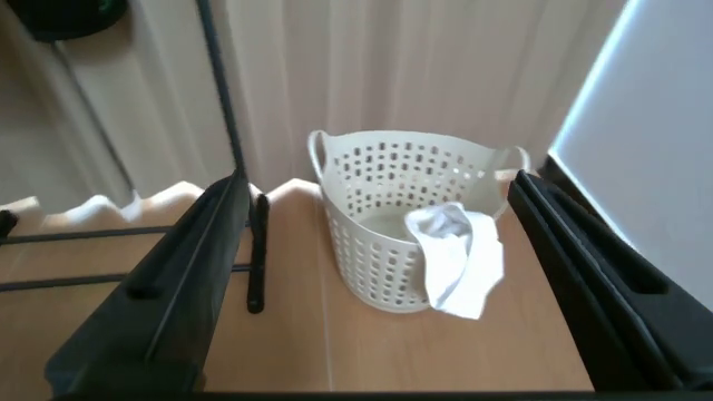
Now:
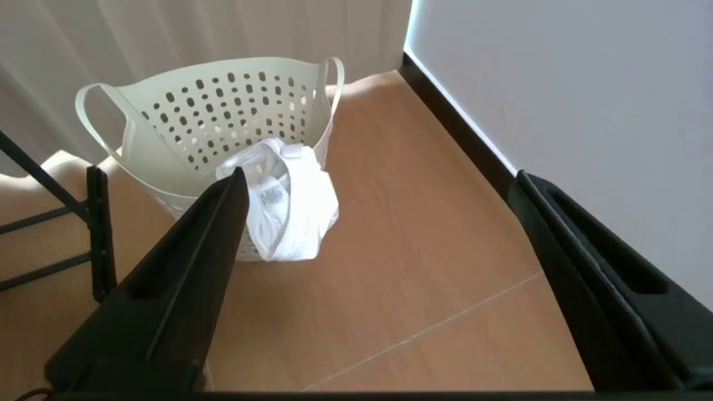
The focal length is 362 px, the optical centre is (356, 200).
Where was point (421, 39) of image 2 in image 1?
[569, 145]
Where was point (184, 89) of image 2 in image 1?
[368, 148]
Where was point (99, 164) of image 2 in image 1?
[267, 193]
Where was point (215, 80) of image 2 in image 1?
[394, 146]
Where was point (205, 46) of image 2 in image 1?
[385, 118]
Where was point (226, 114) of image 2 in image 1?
[390, 175]
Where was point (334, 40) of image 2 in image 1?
[488, 133]
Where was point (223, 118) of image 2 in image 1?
[387, 178]
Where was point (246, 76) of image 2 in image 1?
[421, 147]
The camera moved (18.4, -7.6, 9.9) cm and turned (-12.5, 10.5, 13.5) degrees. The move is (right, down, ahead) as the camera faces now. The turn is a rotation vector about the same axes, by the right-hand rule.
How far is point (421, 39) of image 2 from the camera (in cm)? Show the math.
Same point in image 1: (569, 145)
Lens distortion: small
Without the rotation = (569, 145) rotated by (12.5, -10.5, -13.5) degrees = (472, 28)
Shift in x = 472 - 421 = 51 px
Pixels from centre = 472 - 356 = 116 px
Depth = (focal length × move right - pixels from centre × move ahead) / shift = (362 × 18.4 - 116 × 9.9) / 51 = (6660.8 - 1148.4) / 51 = 5512.4 / 51 = 108.1 cm
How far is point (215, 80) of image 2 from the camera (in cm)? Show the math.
Same point in image 1: (394, 146)
Lens distortion: small
Without the rotation = (394, 146) rotated by (12.5, -10.5, -13.5) degrees = (304, 62)
Shift in x = 304 - 215 = 89 px
Pixels from centre = 304 - 356 = -52 px
Depth = (focal length × move right - pixels from centre × move ahead) / shift = (362 × 18.4 - (-52) × 9.9) / 89 = (6660.8 - (-514.8)) / 89 = 7175.6 / 89 = 80.6 cm
